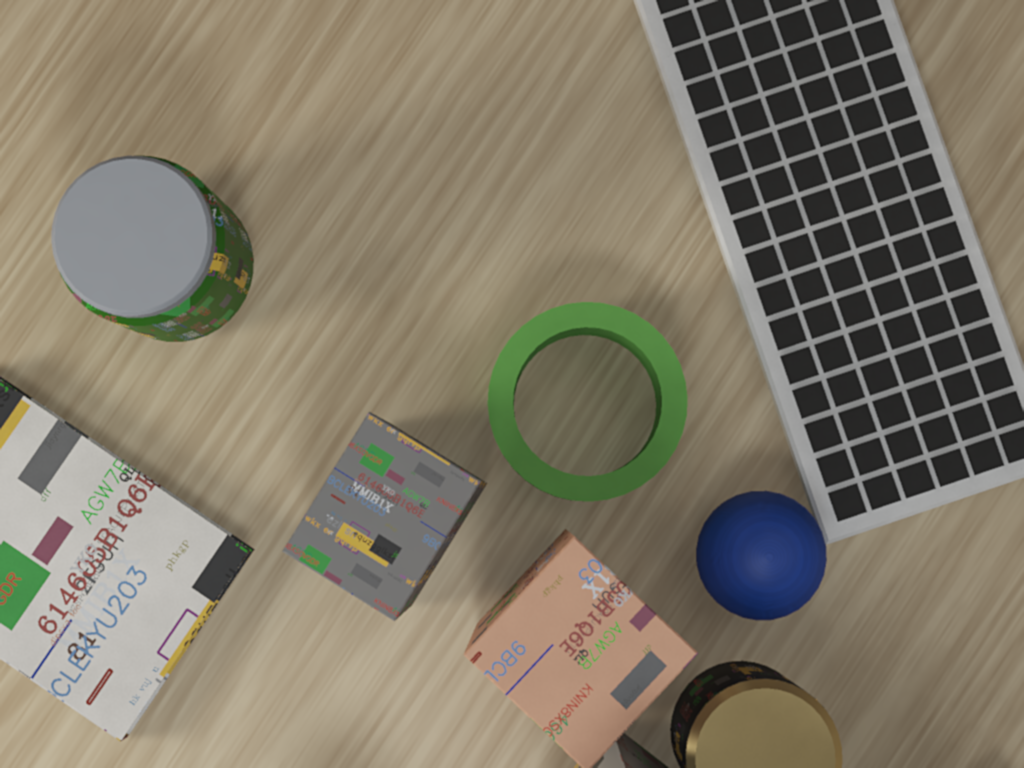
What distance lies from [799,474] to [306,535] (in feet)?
0.915

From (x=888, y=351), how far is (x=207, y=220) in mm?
362

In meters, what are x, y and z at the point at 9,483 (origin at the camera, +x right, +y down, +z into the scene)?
(-0.264, 0.052, 0.995)

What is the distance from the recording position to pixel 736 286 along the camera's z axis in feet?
3.291

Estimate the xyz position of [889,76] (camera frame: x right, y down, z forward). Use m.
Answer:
(0.200, -0.163, 1.004)

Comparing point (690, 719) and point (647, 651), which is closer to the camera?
point (647, 651)

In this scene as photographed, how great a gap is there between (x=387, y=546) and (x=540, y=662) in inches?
4.43

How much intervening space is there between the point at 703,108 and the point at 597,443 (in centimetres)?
18.7

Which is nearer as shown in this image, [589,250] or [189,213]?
[189,213]

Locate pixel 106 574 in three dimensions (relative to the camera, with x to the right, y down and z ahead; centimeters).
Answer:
(-21.3, 10.0, 99.2)

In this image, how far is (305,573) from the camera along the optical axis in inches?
39.70

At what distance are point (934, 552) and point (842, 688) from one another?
8.7 cm

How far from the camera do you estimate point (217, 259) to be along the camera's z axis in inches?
36.03

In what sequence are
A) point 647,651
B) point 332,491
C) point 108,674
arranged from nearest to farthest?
1. point 647,651
2. point 332,491
3. point 108,674

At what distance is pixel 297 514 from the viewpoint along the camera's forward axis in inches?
39.78

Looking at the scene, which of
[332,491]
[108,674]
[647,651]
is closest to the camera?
[647,651]

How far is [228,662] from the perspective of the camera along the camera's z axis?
1.006 metres

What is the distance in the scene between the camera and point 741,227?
100.0 centimetres

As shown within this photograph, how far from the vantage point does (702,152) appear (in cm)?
100.6

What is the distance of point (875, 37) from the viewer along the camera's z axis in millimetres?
1006

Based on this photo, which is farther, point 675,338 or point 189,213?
point 675,338

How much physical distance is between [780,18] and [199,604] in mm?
436

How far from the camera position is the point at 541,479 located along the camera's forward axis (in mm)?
962
